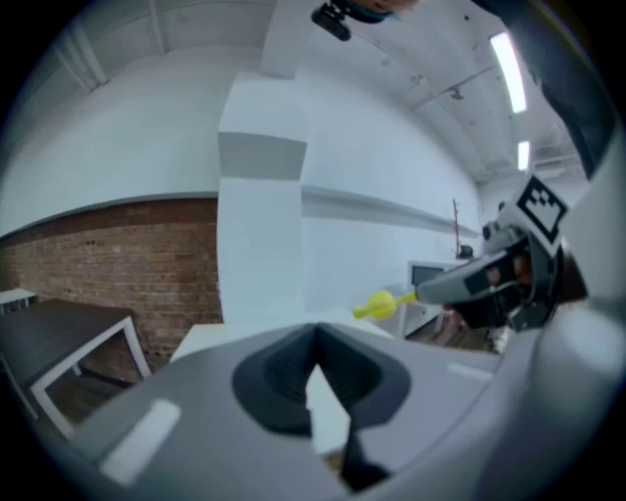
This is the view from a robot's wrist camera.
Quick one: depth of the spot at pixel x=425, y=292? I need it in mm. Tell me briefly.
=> From the lens, the spot at pixel x=425, y=292 is about 130 millimeters away.
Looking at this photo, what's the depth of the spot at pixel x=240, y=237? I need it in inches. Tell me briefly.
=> The distance from the camera to the spot at pixel x=240, y=237 is 25.5 inches.
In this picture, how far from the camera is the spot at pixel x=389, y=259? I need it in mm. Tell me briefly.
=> From where the picture was taken, the spot at pixel x=389, y=259 is about 1246 millimeters away.
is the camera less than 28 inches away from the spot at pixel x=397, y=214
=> nope
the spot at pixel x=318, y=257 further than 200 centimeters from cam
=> nope
